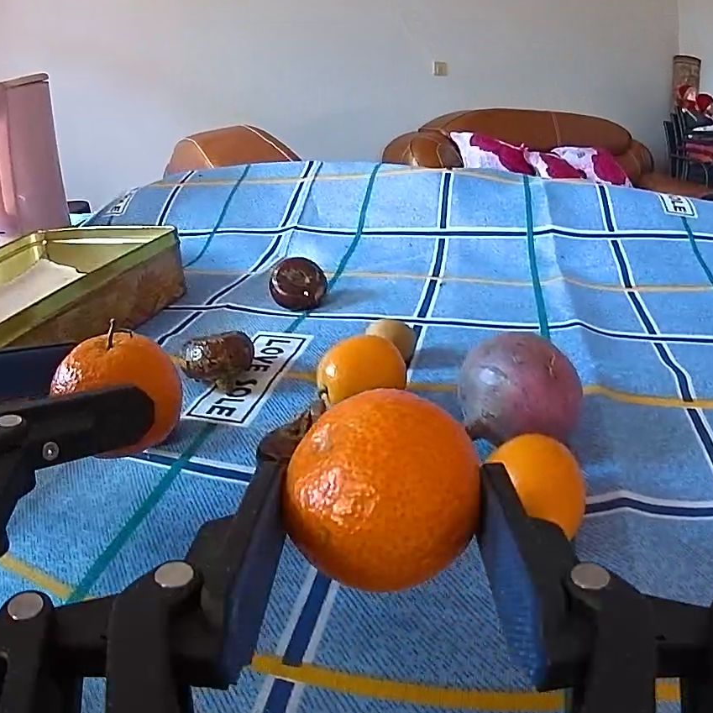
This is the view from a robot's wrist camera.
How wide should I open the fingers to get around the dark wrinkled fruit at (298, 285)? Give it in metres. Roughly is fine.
My estimate is 0.04 metres.

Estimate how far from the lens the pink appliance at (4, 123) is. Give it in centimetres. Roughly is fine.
Close to 40 centimetres.

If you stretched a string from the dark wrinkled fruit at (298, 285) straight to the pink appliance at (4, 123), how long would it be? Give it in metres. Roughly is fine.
approx 0.40 metres

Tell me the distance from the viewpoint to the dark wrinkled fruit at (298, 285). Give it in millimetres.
About 344 millimetres.

